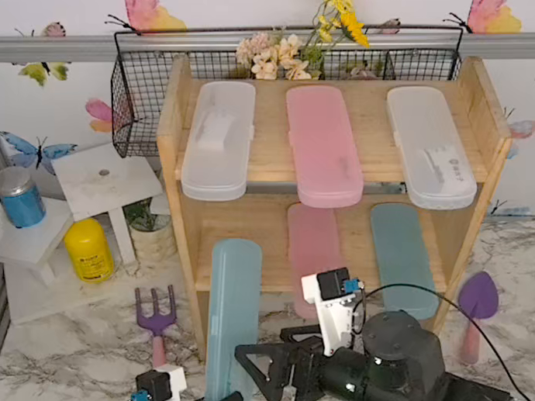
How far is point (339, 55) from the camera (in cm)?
95.5
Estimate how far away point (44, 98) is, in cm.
104.8
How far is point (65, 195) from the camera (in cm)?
95.6
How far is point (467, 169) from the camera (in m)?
0.668
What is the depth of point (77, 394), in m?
0.982
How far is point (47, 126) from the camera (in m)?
1.096
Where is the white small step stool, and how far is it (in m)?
(80, 244), 1.038 m
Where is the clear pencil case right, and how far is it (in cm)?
(436, 165), 67.1 cm
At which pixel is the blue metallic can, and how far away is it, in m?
(21, 200), 0.974 m
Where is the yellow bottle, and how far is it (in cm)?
(93, 260), 106.0 cm
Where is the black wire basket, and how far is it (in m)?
(139, 61), 0.954 m
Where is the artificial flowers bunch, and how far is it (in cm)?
(275, 54), 82.9 cm
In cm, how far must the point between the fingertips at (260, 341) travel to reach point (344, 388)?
13.4
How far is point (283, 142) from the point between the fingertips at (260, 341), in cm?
24.5
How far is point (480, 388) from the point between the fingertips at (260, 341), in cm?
26.2
